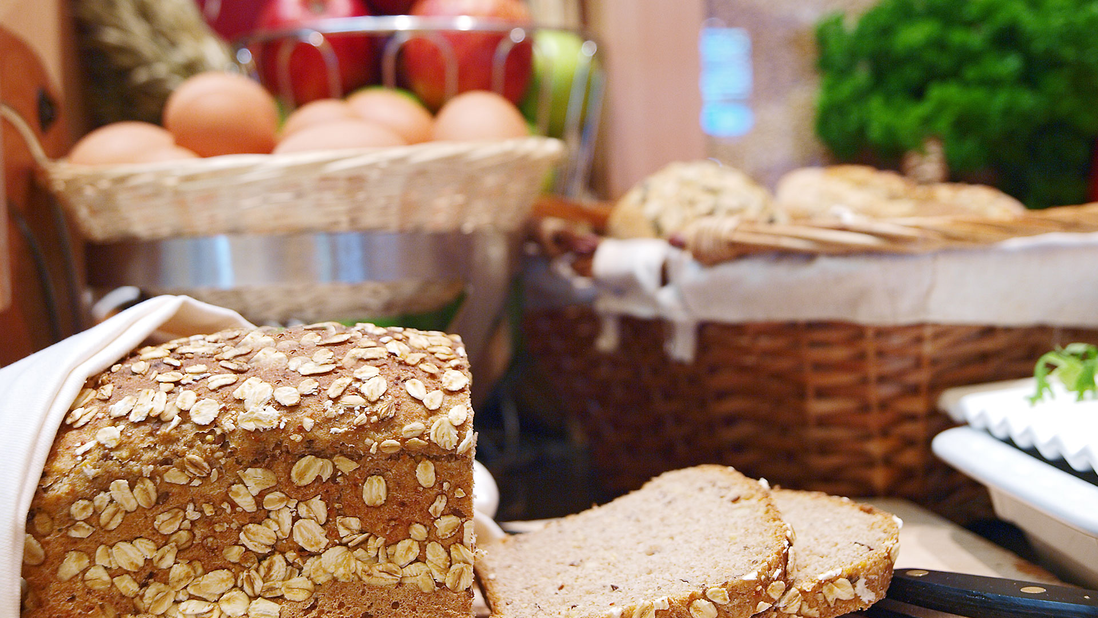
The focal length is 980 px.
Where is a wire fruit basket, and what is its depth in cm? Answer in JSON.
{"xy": [394, 35], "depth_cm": 55.0}
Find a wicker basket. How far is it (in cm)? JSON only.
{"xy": [312, 190], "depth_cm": 41.6}
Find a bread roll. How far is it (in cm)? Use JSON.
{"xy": [882, 196], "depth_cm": 57.6}
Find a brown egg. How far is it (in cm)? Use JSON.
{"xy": [339, 137], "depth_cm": 43.6}
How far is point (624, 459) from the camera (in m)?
0.564
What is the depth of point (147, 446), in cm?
29.4
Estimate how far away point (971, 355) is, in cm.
44.5
